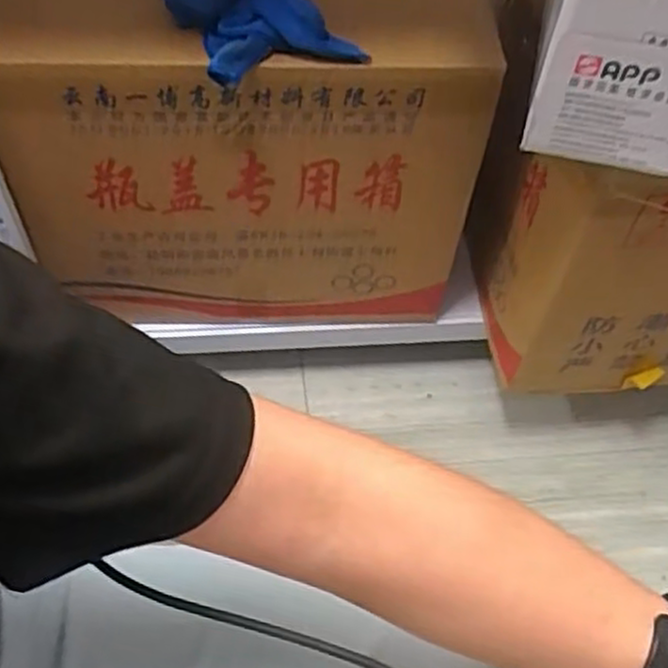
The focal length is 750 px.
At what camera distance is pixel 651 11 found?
1.954 ft

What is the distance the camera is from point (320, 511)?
325 millimetres

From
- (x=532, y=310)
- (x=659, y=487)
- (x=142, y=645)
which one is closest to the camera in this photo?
(x=142, y=645)

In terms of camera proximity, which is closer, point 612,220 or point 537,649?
point 537,649

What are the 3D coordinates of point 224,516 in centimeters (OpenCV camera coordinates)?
(-4.7, 7.8, 31.9)

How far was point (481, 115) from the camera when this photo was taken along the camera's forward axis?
86.9 cm

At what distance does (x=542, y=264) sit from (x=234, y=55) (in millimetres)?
453

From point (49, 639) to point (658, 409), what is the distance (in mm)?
1077

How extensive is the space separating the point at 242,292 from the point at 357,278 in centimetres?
17.1

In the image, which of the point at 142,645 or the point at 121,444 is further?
the point at 142,645

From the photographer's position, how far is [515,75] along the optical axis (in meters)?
1.011

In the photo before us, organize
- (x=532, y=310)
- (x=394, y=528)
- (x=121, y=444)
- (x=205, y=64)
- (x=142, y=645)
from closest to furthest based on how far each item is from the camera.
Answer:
1. (x=121, y=444)
2. (x=394, y=528)
3. (x=142, y=645)
4. (x=205, y=64)
5. (x=532, y=310)

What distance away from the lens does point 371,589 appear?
33.7 centimetres

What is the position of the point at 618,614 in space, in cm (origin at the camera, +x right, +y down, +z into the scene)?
(12.4, 12.2, 32.9)

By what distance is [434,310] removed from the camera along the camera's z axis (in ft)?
3.801

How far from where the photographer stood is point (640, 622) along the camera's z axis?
329mm

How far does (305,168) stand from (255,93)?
119 mm

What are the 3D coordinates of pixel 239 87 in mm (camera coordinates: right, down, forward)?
(-105, -272, 829)

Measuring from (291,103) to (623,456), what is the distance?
809 millimetres

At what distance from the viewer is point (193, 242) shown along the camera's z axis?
1.014 metres

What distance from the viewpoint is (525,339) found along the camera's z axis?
1.039 metres

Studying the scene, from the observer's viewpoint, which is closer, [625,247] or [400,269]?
[625,247]

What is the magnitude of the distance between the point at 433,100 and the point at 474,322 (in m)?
0.435
